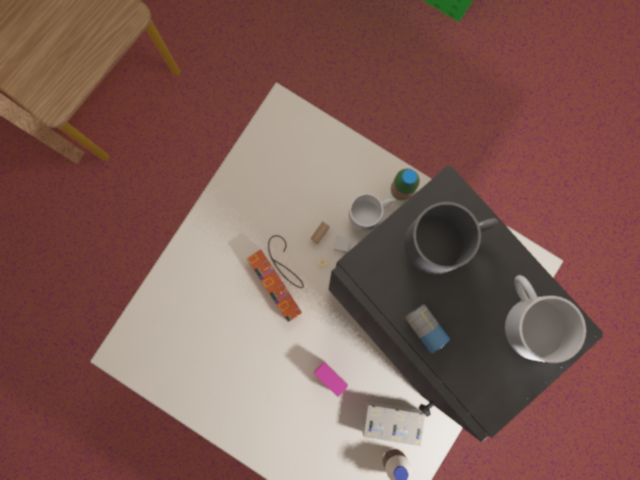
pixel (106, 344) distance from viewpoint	5.3 feet
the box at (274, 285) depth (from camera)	5.3 feet
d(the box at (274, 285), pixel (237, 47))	3.9 feet
